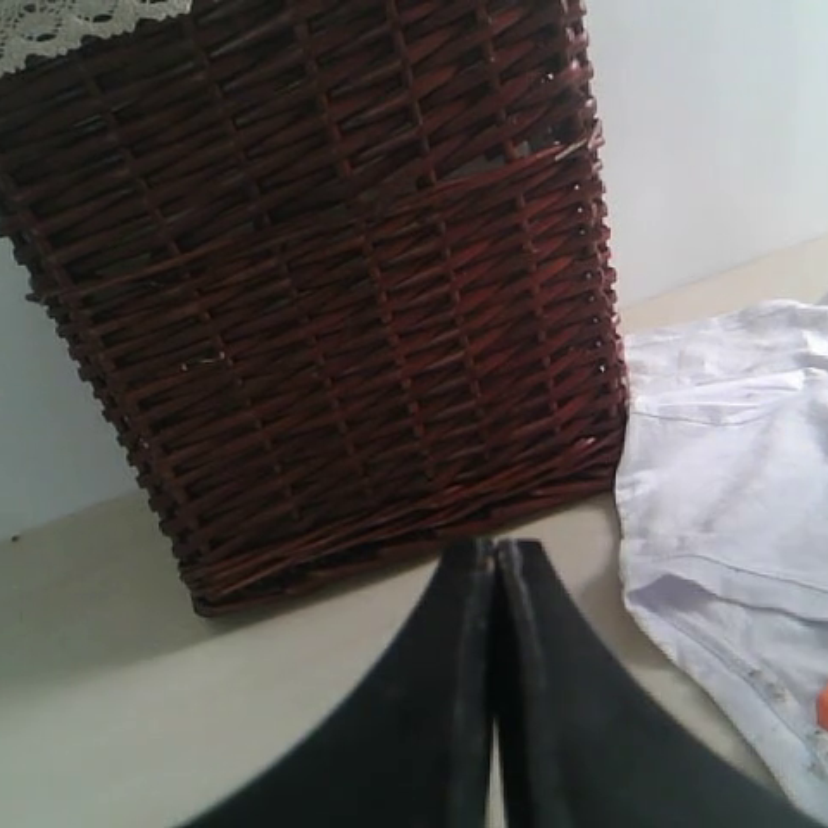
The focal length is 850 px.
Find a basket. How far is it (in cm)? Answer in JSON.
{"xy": [306, 294], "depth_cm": 41.2}
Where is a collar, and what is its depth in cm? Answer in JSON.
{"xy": [754, 604], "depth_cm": 39.5}
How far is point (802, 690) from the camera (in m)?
0.35
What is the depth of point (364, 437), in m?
0.45
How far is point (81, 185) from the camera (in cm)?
37.6
